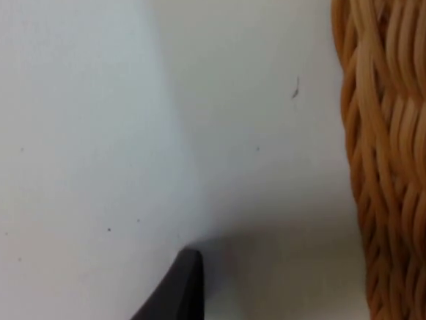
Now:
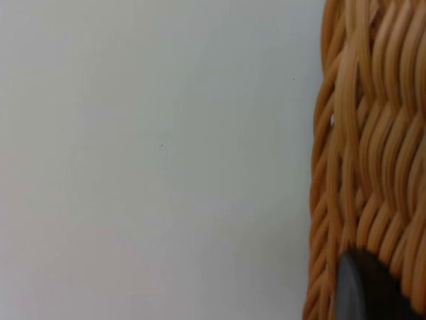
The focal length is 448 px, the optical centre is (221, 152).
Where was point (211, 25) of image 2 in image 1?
out of view
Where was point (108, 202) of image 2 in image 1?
out of view
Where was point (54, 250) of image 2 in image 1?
out of view
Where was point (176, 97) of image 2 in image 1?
out of view
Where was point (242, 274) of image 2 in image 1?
out of view
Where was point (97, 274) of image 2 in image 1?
out of view
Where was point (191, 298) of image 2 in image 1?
out of view
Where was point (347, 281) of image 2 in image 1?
on the gripper
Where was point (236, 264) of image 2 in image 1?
out of view
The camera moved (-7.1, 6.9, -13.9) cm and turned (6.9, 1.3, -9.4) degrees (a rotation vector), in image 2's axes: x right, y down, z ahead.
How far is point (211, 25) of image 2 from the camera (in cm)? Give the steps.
In image 1: out of view, so can't triangulate
Depth ~ 21.8 cm
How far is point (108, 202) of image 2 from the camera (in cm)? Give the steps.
In image 1: out of view, so can't triangulate
Depth ~ 21.2 cm
